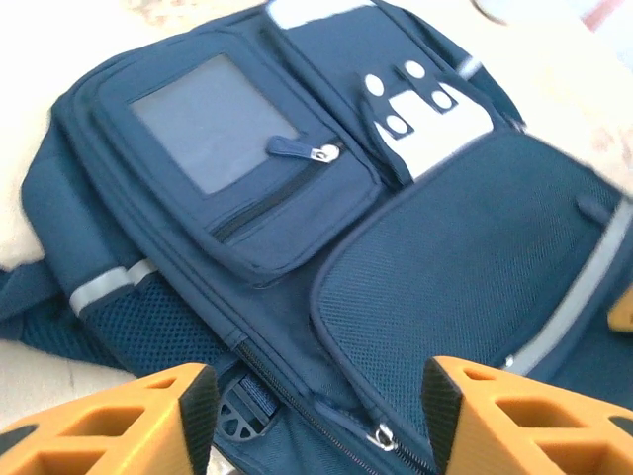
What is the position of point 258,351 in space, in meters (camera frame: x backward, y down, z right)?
(-0.201, 0.061, -0.028)

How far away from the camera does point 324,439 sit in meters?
0.203

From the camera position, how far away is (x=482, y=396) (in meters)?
0.070

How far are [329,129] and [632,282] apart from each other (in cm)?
21.1

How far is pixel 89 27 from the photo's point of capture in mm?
329

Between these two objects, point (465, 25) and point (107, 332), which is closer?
point (107, 332)

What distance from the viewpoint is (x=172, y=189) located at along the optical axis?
0.717ft

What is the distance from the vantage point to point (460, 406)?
7.2cm

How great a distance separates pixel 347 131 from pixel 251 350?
0.161 metres

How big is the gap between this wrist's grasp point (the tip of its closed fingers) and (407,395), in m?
0.107

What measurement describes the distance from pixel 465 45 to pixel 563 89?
14.9 cm

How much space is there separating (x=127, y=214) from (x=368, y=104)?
17.9 cm

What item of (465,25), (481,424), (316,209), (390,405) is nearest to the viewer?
(481,424)

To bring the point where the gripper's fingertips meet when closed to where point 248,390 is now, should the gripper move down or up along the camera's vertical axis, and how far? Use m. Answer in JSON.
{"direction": "down", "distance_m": 0.051}

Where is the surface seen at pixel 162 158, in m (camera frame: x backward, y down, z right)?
(-0.225, -0.045, -0.088)

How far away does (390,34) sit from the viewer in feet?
1.048

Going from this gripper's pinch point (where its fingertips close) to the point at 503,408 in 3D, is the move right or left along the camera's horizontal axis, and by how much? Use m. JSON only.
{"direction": "right", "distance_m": 0.035}

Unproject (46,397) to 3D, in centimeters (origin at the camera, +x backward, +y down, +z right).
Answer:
(-21.3, 9.1, -14.8)

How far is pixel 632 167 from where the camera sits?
474 mm

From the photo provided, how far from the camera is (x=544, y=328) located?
22.0 centimetres

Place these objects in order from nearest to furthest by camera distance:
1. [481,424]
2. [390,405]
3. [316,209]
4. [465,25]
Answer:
[481,424]
[390,405]
[316,209]
[465,25]

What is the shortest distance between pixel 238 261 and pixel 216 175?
60mm

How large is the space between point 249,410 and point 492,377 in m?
0.165

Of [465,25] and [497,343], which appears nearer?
[497,343]

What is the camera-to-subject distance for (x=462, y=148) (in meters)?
0.283

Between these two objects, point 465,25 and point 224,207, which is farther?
point 465,25

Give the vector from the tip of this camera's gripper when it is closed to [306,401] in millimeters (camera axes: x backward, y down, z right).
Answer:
(-100, 50, -4)
